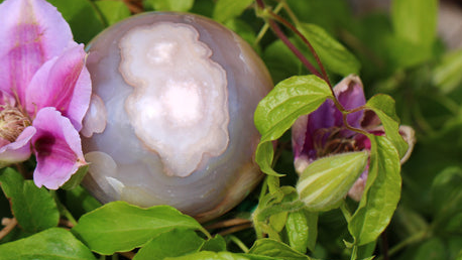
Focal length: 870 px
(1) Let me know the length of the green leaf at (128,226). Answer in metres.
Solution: Around 0.045 metres long.
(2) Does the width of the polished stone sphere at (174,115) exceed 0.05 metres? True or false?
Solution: True.
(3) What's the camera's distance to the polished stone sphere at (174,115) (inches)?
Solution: Estimated at 11.9 inches.
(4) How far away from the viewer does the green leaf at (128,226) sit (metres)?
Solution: That's 0.316 metres.
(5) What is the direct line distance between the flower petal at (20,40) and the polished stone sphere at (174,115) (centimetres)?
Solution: Straight line: 6.6 centimetres.
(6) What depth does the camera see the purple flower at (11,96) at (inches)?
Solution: 13.1 inches or so.
